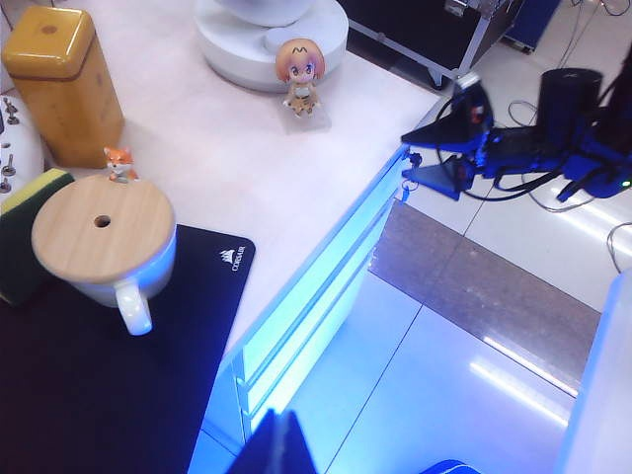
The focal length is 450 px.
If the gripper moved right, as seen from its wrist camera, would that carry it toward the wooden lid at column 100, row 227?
no
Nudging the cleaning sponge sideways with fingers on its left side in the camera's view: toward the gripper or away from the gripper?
toward the gripper
